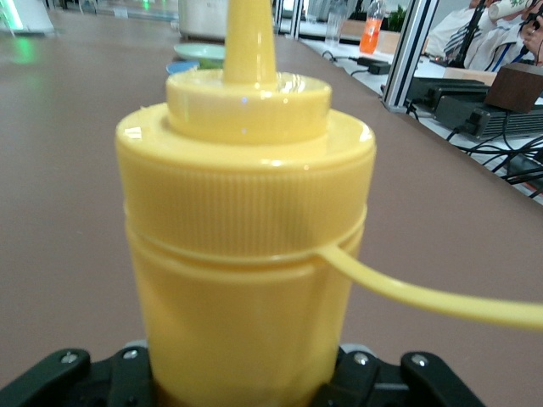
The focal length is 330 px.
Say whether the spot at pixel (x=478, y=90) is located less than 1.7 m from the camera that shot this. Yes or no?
yes
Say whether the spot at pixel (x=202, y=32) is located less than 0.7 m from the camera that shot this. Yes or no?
no
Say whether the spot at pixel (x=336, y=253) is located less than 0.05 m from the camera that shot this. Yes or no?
no
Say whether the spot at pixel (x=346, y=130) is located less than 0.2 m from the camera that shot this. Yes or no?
yes
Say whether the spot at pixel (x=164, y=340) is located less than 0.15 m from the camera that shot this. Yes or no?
yes
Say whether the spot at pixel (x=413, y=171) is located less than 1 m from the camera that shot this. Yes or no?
yes
